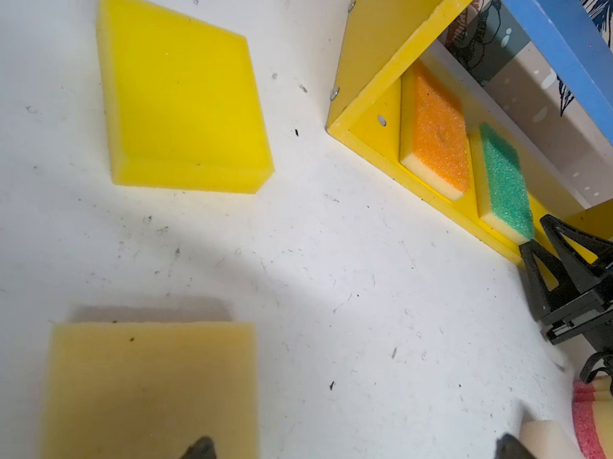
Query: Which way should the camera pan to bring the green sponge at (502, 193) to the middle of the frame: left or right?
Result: right
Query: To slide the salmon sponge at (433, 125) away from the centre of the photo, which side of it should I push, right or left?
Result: left
